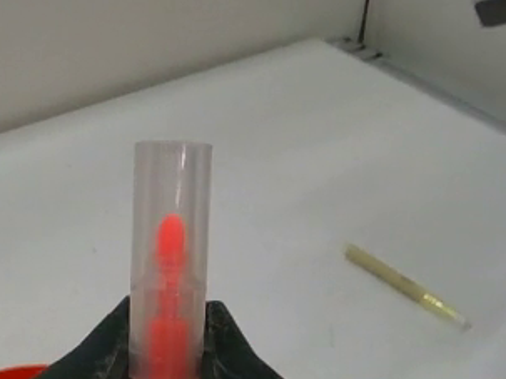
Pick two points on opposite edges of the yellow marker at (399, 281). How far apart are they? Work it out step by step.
Physical size ≈ 11.5 cm
Edges: (347, 249), (468, 325)
Size in pixels = √((468 − 347)² + (325 − 249)²) = 143 px
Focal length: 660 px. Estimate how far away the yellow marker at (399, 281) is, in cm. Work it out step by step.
Depth = focal length × physical size / size in pixels = 660 × 11.5 / 143 = 53.1 cm
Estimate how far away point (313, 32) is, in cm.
91.2
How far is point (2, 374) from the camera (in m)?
0.343
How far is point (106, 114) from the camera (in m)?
0.727
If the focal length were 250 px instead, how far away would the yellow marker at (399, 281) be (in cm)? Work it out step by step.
Depth = focal length × physical size / size in pixels = 250 × 11.5 / 143 = 20.1 cm
